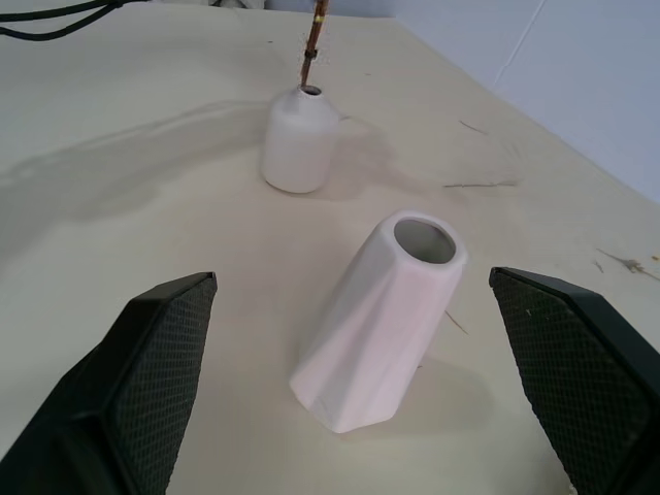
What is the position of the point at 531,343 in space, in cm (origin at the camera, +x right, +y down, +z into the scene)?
(4.3, 2.0, 8.4)

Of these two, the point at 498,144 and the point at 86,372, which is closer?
the point at 86,372

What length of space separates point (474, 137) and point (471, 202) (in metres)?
0.176

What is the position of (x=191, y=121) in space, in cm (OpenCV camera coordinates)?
(-14.2, -13.4, 43.4)

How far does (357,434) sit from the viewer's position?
0.840 ft

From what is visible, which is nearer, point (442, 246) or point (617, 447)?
point (617, 447)

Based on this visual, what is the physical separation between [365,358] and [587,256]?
370 millimetres

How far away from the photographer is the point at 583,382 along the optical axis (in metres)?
0.069

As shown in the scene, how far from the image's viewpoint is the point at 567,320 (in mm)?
73

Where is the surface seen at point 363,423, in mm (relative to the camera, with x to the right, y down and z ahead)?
(24, 108, 249)

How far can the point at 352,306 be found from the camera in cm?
20.8

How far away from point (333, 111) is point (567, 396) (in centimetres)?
32.3

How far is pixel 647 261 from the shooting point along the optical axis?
482 mm

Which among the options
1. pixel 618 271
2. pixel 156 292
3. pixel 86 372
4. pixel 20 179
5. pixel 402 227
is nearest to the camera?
pixel 86 372

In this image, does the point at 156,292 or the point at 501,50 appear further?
the point at 501,50

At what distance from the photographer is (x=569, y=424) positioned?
0.071m

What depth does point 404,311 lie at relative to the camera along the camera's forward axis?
0.191 metres

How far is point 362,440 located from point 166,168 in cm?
28.7

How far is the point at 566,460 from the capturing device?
7.2 centimetres

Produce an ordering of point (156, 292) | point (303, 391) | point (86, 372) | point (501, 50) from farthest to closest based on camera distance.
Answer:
point (501, 50), point (303, 391), point (156, 292), point (86, 372)

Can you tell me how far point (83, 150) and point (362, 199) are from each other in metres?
0.266

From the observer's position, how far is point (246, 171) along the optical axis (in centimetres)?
40.1

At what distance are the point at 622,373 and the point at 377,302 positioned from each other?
13.4 cm
